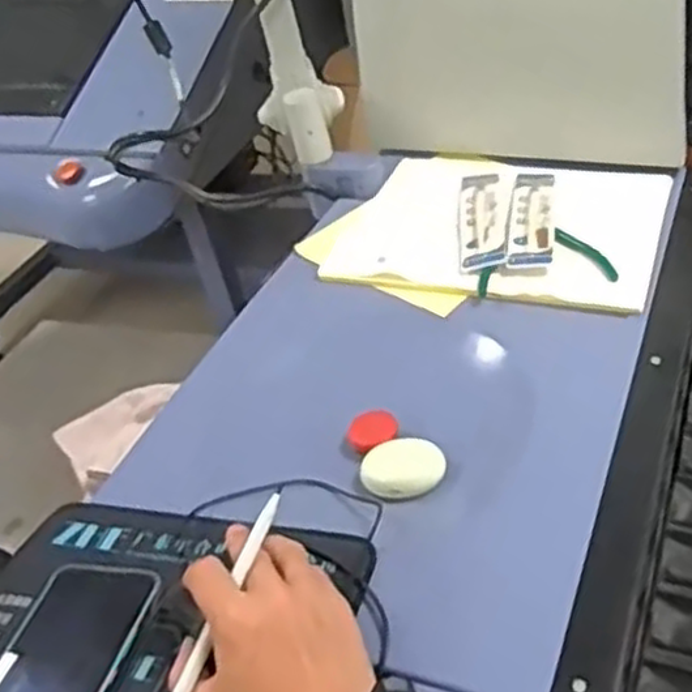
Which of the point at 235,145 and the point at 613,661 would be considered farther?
the point at 235,145

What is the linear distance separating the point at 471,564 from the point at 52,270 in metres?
2.150

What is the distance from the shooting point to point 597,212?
837 mm

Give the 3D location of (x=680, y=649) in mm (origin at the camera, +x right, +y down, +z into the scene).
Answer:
(195, 176, 509)

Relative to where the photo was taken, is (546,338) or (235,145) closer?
(546,338)

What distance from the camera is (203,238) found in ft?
5.977

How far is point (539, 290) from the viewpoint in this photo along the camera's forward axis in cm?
76.3

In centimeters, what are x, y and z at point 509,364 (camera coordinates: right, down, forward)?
(13.6, 1.6, 71.8)

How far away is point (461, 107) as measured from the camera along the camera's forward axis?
38.86 inches

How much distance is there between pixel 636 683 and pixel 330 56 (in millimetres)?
1373

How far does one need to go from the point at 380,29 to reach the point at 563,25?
21.2 centimetres

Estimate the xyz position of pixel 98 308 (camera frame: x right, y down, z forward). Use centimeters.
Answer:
(-73.4, -12.4, 278.3)

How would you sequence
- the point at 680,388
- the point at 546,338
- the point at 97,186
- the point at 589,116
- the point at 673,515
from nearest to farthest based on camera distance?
the point at 673,515 < the point at 680,388 < the point at 546,338 < the point at 589,116 < the point at 97,186

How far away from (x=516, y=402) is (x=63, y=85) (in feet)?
3.968

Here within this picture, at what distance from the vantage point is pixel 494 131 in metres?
0.983

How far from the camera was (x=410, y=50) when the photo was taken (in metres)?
0.977

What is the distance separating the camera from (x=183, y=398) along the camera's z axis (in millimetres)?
756

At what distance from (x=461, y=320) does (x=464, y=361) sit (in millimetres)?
48

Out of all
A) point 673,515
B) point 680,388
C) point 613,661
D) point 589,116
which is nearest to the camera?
point 613,661

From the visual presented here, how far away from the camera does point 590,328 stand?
726 millimetres

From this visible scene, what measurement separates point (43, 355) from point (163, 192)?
0.334m

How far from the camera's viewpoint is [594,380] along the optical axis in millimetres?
681

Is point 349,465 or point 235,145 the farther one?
point 235,145
